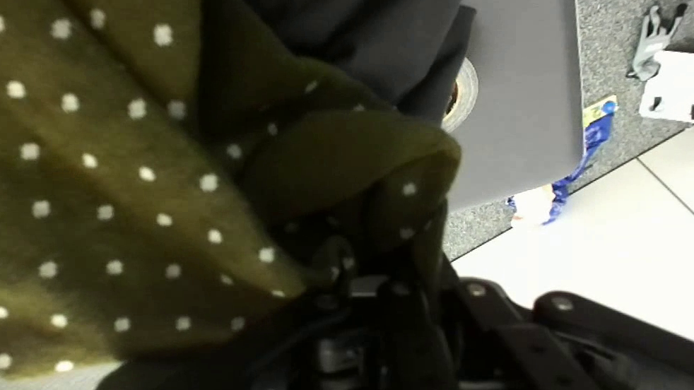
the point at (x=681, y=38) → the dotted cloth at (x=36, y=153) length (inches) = 67.6
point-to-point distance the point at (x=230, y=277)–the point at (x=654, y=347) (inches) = 3.8
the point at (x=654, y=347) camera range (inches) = 4.3
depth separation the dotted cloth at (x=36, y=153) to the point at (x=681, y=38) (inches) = 53.0
